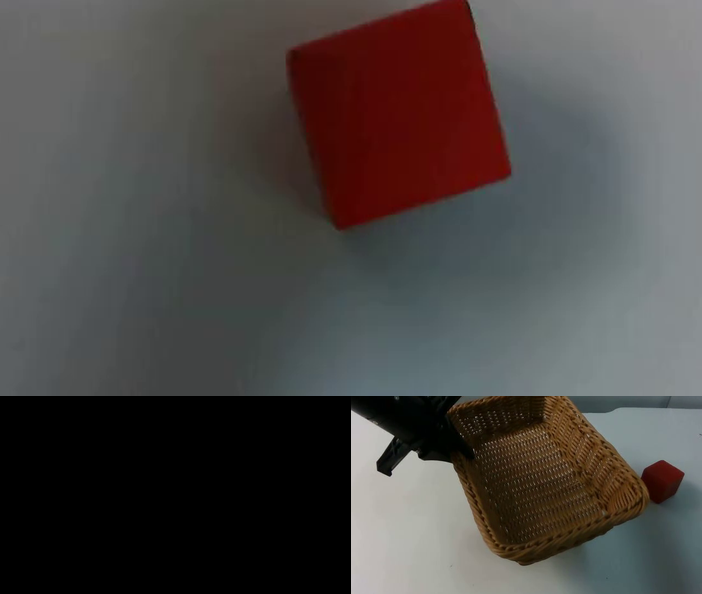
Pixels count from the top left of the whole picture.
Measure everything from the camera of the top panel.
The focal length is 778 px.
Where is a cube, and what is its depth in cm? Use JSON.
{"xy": [400, 111], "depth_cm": 20.7}
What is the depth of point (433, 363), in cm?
26.7
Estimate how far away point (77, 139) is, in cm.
25.1
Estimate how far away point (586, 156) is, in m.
0.26
